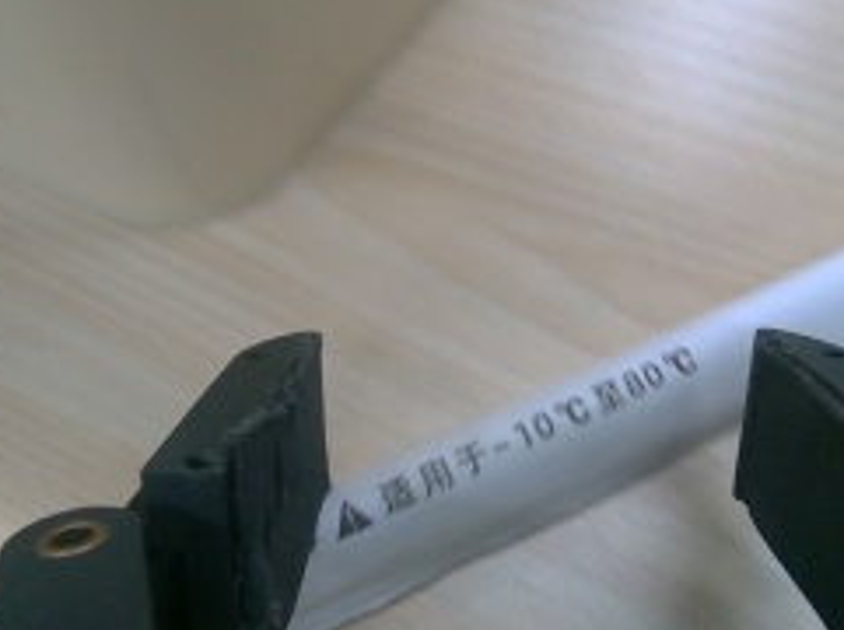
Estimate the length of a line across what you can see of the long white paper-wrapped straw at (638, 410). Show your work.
Physical size ≈ 1.8 cm
Edges: (614, 360), (664, 464)
Apparent size = √((664 − 614)² + (464 − 360)²) = 115 px
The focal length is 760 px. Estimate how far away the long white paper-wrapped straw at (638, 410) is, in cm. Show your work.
Depth = focal length × physical size ÷ apparent size = 760 × 1.8 ÷ 115 = 11.9 cm
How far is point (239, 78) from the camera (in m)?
0.120
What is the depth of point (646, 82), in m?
0.158
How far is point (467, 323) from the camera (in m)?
0.132
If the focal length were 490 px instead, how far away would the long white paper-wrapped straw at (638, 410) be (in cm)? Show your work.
Depth = focal length × physical size ÷ apparent size = 490 × 1.8 ÷ 115 = 7.7 cm
